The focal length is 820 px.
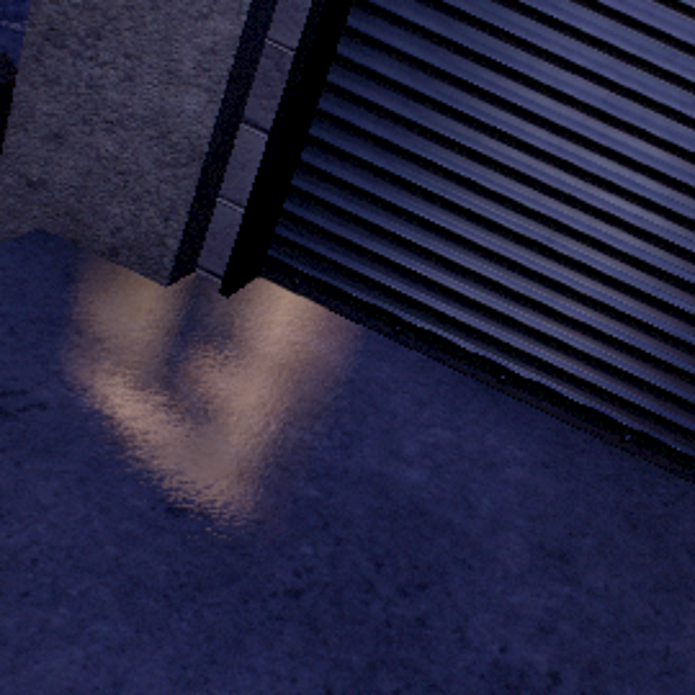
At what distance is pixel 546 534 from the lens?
2519 mm

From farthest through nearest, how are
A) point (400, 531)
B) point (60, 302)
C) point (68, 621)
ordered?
point (60, 302) → point (400, 531) → point (68, 621)

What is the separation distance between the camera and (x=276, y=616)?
199cm

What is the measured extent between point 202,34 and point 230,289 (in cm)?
90

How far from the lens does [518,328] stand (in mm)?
3049

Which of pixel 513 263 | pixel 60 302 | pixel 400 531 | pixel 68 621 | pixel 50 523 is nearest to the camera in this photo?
pixel 68 621

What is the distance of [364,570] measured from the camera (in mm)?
2181

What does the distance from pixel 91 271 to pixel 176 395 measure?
69cm

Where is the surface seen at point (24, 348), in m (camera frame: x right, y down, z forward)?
(-0.87, -0.01, 2.53)

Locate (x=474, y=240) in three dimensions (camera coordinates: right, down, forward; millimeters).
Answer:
(480, -400, 2974)

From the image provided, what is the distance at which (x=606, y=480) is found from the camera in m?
2.87

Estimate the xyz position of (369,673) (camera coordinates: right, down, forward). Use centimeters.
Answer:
(7, 72, 193)

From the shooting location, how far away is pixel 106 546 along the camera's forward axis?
2.02 m

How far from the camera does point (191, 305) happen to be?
9.85 feet

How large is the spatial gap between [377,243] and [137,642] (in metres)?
1.70

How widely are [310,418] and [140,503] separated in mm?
642

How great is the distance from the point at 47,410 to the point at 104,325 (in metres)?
0.46

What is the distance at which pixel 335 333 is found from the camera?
10.3 ft

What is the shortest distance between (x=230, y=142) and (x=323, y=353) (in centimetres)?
80

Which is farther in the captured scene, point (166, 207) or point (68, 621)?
point (166, 207)

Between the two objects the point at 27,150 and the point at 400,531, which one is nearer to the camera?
the point at 400,531

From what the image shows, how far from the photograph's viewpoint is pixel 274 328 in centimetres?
304
